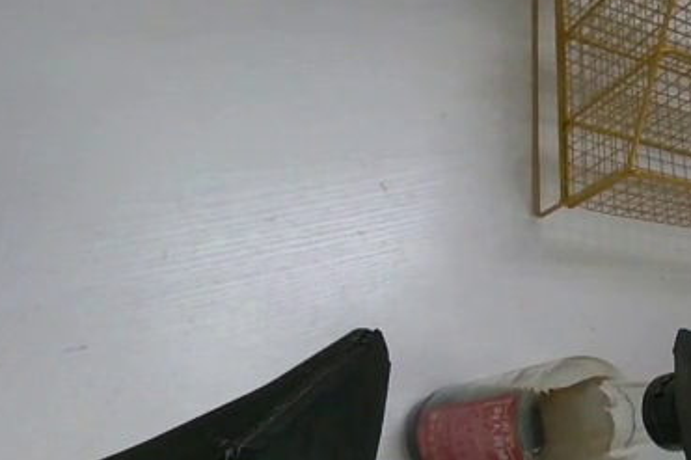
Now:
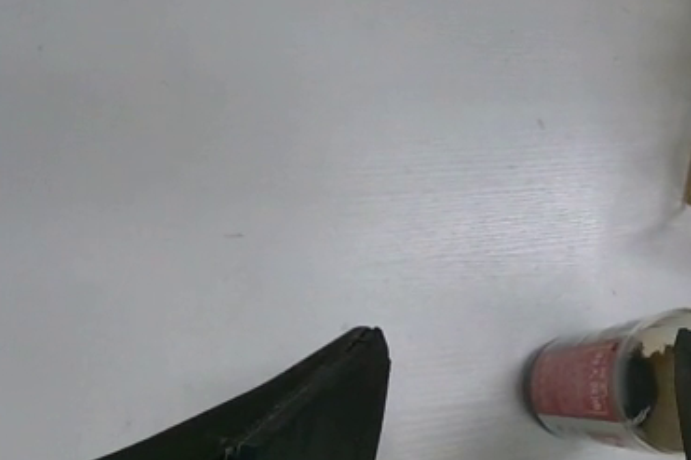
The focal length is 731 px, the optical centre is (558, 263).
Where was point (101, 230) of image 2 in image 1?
out of view
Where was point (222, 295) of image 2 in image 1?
[74, 413]
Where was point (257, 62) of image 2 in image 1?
[75, 155]
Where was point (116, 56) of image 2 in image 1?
out of view
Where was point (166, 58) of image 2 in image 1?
out of view
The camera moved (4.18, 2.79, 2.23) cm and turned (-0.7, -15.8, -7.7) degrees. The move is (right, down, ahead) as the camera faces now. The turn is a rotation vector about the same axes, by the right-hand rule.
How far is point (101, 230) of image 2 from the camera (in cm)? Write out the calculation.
Same point in image 1: out of view, so can't triangulate
Depth: about 39.8 cm
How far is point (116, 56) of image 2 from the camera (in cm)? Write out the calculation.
Same point in image 1: out of view, so can't triangulate
Depth: about 41.6 cm
